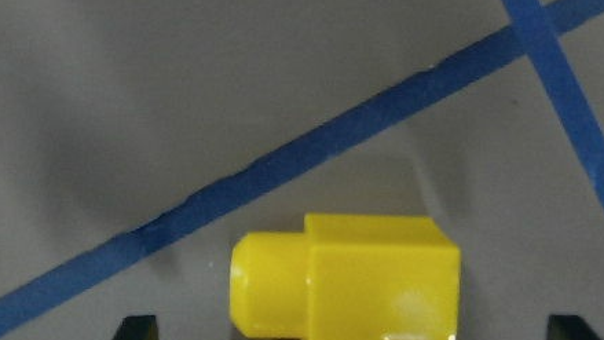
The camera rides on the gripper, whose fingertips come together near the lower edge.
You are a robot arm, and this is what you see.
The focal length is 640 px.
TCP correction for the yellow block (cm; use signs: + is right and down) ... [0.2, -1.0]
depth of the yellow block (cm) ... 15.9
